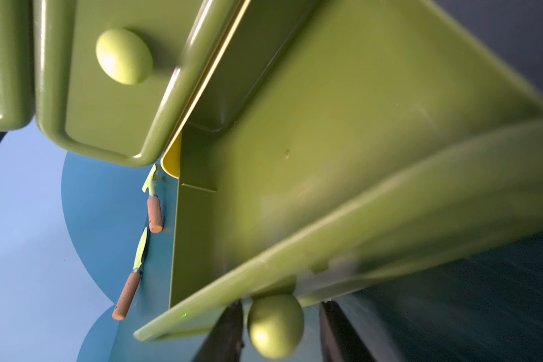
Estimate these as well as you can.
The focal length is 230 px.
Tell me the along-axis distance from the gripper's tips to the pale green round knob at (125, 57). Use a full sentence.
The along-axis distance from the fingertips to the pale green round knob at (125, 57) works out to 0.057 metres.
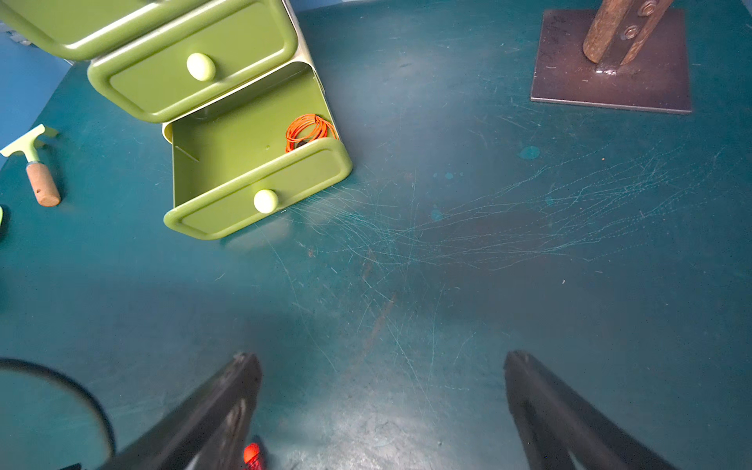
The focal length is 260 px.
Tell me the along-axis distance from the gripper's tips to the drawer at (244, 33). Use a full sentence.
The along-axis distance from the fingertips to the drawer at (244, 33) works out to 0.249 metres.
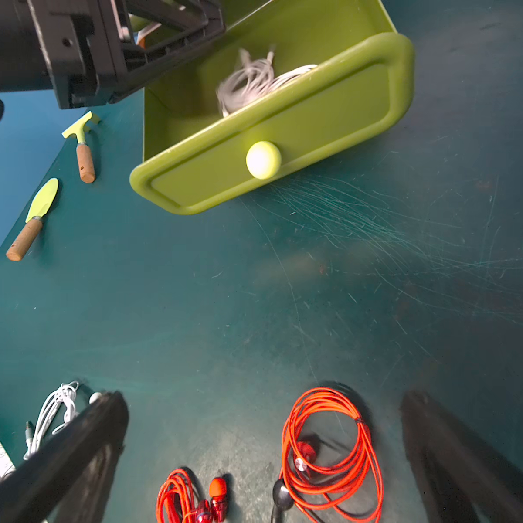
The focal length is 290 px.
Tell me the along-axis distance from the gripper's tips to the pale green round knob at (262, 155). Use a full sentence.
The along-axis distance from the fingertips to the pale green round knob at (262, 155) works out to 0.140 metres.
